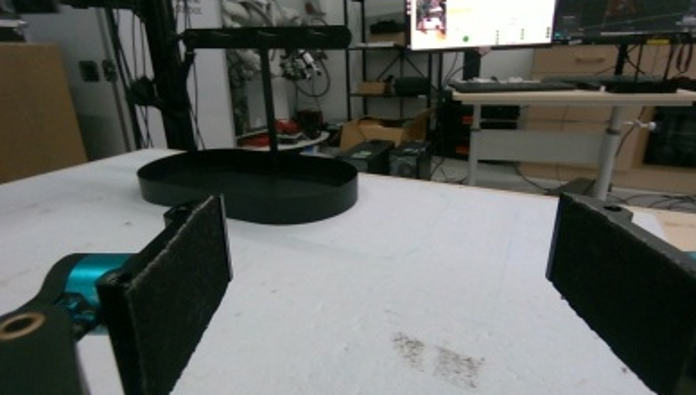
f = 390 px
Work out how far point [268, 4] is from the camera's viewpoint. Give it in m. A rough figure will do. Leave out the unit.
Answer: 2.96
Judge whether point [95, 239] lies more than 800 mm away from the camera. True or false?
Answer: false
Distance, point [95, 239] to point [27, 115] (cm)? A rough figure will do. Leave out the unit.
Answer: 165
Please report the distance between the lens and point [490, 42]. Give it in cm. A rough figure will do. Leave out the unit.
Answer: 165
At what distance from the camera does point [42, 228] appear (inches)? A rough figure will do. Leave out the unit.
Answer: 16
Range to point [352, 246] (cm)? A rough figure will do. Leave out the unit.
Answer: 35
